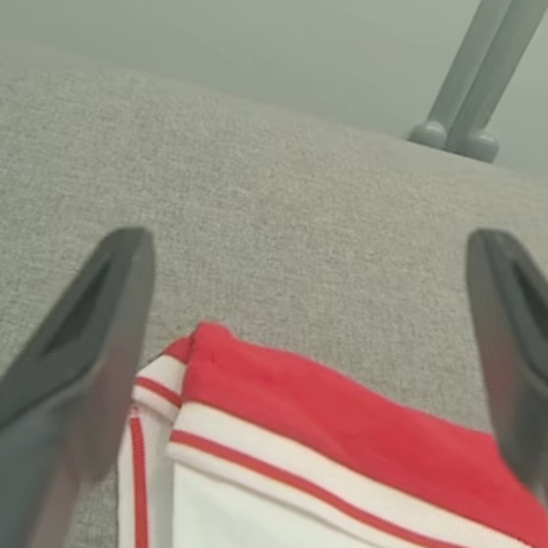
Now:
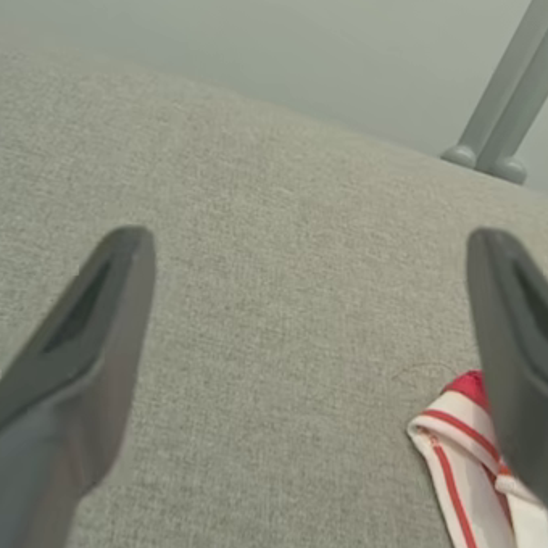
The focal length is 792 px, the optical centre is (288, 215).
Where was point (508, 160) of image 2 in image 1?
[479, 133]
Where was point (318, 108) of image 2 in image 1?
[282, 89]
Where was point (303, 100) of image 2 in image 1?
[266, 82]
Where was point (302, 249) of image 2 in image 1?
[260, 253]
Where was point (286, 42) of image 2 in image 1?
[244, 23]
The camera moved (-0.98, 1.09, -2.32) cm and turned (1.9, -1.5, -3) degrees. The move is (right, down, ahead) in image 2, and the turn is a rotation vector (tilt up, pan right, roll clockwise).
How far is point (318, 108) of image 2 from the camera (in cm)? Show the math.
In image 1: (282, 89)
Lens distortion: small
With the camera's turn undone = (282, 89) rotated by (-1.9, 1.5, 3) degrees = (309, 116)
Parallax in x = 309 - 318 = -9 px, too small to triangulate
Depth ≈ 80.7 cm
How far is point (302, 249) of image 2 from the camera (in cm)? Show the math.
In image 1: (260, 253)
Lens distortion: small
With the camera's turn undone = (260, 253) rotated by (-1.9, 1.5, 3) degrees = (278, 278)
Parallax in y = 278 - 249 = 29 px
Pixels from centre = 278 - 215 = 63 px
Depth = (focal length × move down - pixels from centre × move ahead) / parallax = (792 × 1.09 - 63 × (-2.32)) / 29 = (863.28 - (-146.16)) / 29 = 1009.44 / 29 = 34.8 cm
